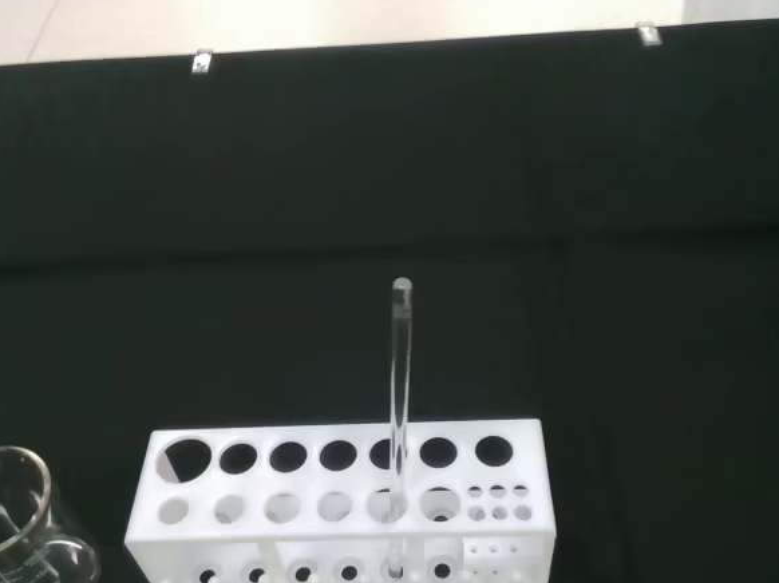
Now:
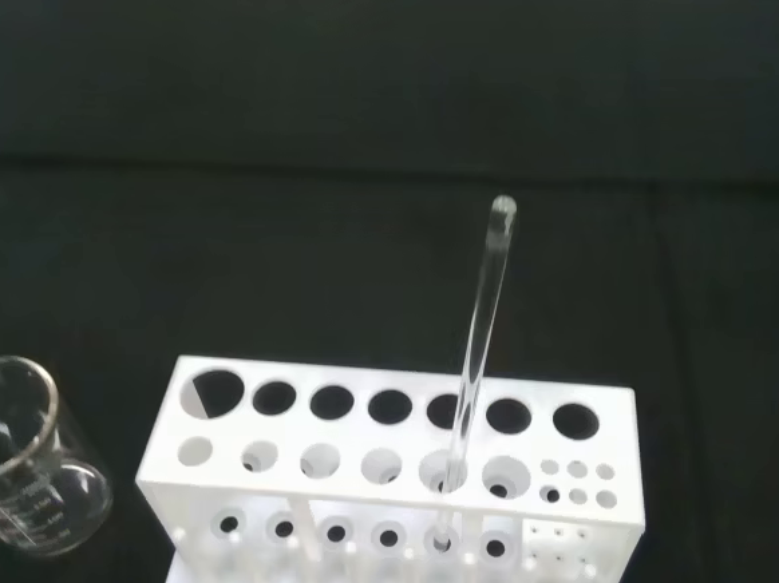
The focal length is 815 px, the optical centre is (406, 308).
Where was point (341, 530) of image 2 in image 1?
[307, 570]
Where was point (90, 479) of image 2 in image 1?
[79, 551]
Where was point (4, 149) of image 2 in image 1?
out of view
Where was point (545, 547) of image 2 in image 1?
[483, 564]
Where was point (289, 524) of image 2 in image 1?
[261, 570]
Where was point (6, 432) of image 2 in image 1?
[3, 513]
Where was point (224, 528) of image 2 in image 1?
[203, 581]
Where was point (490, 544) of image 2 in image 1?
[438, 568]
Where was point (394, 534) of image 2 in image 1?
[353, 569]
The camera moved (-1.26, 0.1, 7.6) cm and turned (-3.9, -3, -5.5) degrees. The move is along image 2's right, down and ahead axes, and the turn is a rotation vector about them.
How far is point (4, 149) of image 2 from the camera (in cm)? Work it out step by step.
Match in image 1: out of view, so can't triangulate
Depth by eye ≈ 64.9 cm
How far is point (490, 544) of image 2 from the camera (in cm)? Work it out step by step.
Match in image 1: (438, 568)
Lens distortion: small
Without the rotation = (438, 568) rotated by (3.9, 3, 5.5) degrees = (458, 513)
Parallax in x = 458 − 490 = -32 px
Pixels from centre = 458 − 406 = 52 px
Depth = (focal length × move right − pixels from centre × move ahead) ÷ parallax = (815 × (-1.26) − 52 × 7.6) ÷ (-32) = (-1026.9 − 395.2) ÷ (-32) = -1422.1 ÷ (-32) = 44.4 cm
